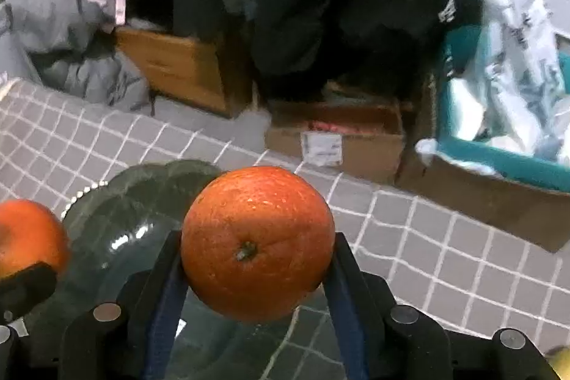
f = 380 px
Could you tell me whether the larger orange near (x=259, y=234) would fit into a gap 0.1 m wide?
A. Yes
B. No
A.

i need the depth for the larger orange near (x=259, y=234)
A. 0.06 m
B. 0.13 m
C. 0.18 m
D. 0.09 m
D.

Along the viewing direction, how far away is the white barcode sticker near (x=320, y=146)?
A. 0.41 m
B. 0.24 m
C. 0.70 m
D. 1.20 m
C.

The white barcode sticker near (x=320, y=146) from the larger orange near (x=259, y=234), distance?
A. 1.31 m
B. 0.91 m
C. 0.63 m
C.

